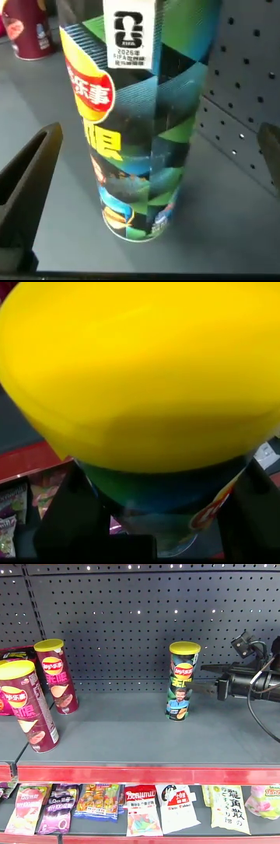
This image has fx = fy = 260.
<question>depth from camera for the can at (132, 132)
(in cm)</question>
<answer>The camera is 12.0 centimeters from the can at (132, 132).</answer>
<question>depth from camera for the spot at pixel (113, 218)
(in cm)</question>
<answer>The camera is 20.2 centimeters from the spot at pixel (113, 218).</answer>
<question>depth from camera for the spot at pixel (164, 244)
(in cm)</question>
<answer>The camera is 22.3 centimeters from the spot at pixel (164, 244).</answer>
<question>depth from camera for the spot at pixel (15, 42)
(in cm)</question>
<answer>The camera is 38.5 centimeters from the spot at pixel (15, 42).</answer>
<question>depth from camera for the spot at pixel (33, 200)
(in cm)</question>
<answer>The camera is 9.0 centimeters from the spot at pixel (33, 200).</answer>
<question>depth from camera for the spot at pixel (48, 59)
(in cm)</question>
<answer>The camera is 41.4 centimeters from the spot at pixel (48, 59).</answer>
<question>distance camera the spot at pixel (56, 35)
(in cm)</question>
<answer>Depth: 43.0 centimeters.</answer>
<question>From this vantage point, how far off is the spot at pixel (253, 175)? (in cm)</question>
<answer>26.9 centimeters from the camera.</answer>
